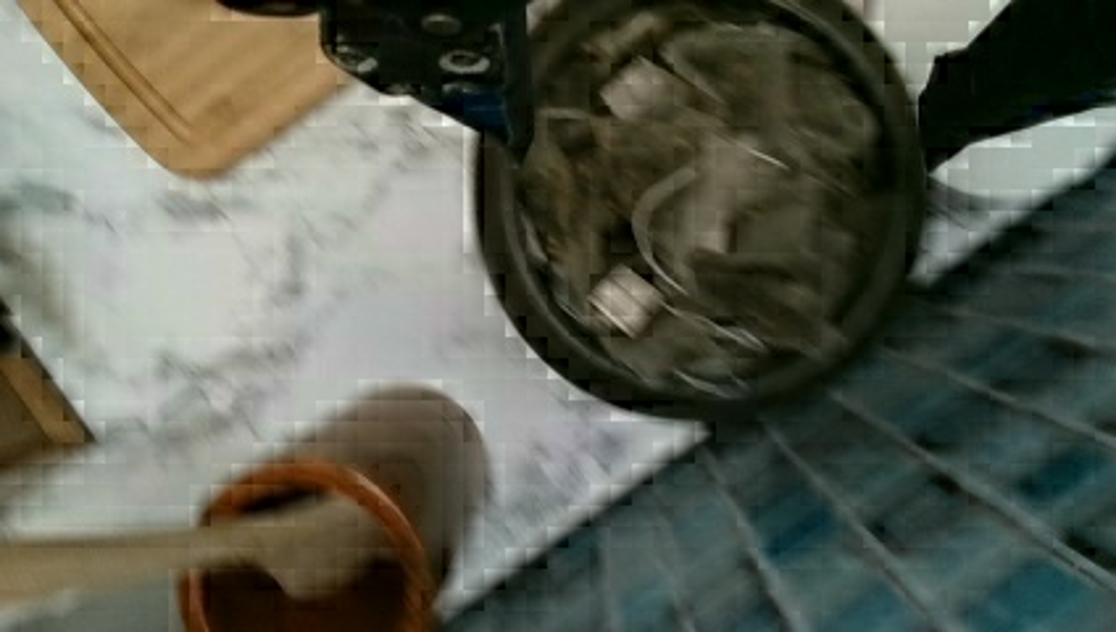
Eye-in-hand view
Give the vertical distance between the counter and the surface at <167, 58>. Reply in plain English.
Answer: The surface at <167, 58> is 0.7 inches above the counter.
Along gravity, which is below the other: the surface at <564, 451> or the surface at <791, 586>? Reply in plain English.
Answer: The one that's lower is the surface at <564, 451>.
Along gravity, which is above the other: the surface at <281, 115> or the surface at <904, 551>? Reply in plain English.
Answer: The one that's higher is the surface at <904, 551>.
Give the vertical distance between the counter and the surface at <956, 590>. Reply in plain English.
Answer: Relative to the counter, the height of the surface at <956, 590> is 8.3 inches.
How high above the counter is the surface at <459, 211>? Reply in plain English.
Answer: Relative to the counter, the height of the surface at <459, 211> is 0.0 inches.
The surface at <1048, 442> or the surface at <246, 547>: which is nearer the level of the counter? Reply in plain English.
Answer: The one that's lower is the surface at <246, 547>.
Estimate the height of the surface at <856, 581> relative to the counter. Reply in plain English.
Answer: The surface at <856, 581> is 7.1 inches above the counter.
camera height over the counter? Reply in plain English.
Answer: The camera is 16.5 inches above the counter.
